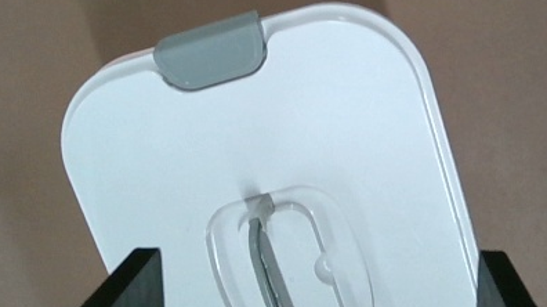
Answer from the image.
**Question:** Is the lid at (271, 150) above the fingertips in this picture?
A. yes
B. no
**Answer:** A.

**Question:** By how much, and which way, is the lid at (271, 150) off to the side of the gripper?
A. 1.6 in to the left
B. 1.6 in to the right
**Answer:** A.

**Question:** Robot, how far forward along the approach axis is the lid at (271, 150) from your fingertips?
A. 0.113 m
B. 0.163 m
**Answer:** B.

